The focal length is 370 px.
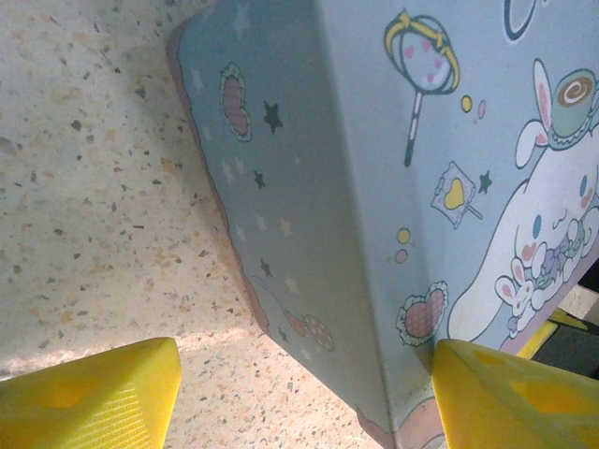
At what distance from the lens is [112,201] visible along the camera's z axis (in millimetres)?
108

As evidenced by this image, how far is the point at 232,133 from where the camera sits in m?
0.094

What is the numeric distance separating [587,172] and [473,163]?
2.85 inches

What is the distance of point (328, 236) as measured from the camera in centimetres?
7.6

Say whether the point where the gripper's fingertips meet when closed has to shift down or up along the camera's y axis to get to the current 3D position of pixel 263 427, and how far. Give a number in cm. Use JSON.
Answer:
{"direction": "down", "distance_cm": 5.9}

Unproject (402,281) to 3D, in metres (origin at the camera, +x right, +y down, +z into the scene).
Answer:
(0.022, 0.012, 0.076)

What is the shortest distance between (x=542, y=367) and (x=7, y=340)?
0.133 m

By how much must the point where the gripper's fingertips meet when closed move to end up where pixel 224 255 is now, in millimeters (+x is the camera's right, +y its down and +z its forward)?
(-29, -23, 41)

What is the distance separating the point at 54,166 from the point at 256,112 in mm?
60

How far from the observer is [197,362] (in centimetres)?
13.7

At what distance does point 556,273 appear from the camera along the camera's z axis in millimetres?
128

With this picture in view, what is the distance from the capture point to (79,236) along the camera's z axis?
105 mm

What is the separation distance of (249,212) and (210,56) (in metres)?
0.042

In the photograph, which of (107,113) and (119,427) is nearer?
(119,427)

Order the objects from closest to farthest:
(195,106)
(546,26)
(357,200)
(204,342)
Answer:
(357,200) < (546,26) < (195,106) < (204,342)

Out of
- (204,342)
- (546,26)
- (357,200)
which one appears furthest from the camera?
(204,342)

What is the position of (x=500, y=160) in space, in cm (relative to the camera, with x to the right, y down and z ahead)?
(4.8, -1.5, 8.7)

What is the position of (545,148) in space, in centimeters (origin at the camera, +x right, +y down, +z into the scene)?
(6.8, -2.1, 10.0)

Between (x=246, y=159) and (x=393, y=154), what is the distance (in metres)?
0.041

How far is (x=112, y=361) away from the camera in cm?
7.6

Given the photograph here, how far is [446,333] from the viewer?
9.2 centimetres

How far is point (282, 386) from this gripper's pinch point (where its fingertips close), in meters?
0.084

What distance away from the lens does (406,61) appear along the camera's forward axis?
0.062m

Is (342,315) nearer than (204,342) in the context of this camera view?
Yes

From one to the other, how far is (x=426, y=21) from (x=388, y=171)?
27mm

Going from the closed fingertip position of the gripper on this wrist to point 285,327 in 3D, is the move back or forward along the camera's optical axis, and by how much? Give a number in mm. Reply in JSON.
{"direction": "forward", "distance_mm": 29}
